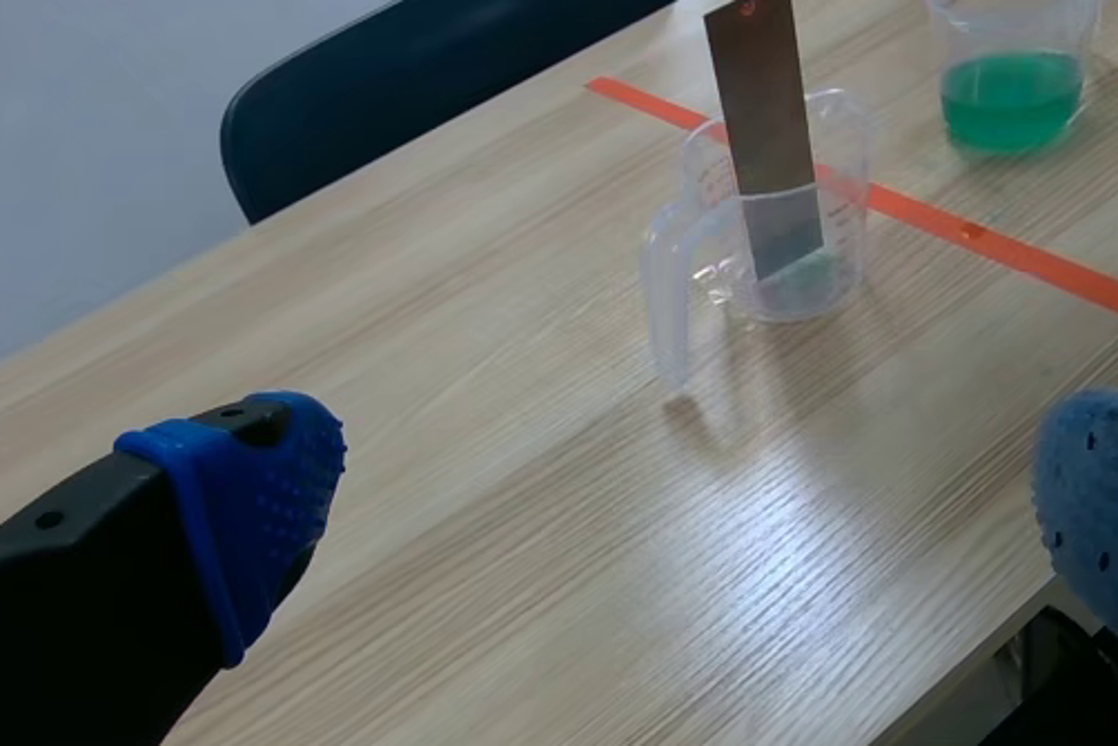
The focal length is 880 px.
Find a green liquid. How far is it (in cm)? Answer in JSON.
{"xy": [1009, 101], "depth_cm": 48.2}
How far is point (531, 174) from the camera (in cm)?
62.9
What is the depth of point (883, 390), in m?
0.398
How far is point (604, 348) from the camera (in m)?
0.469
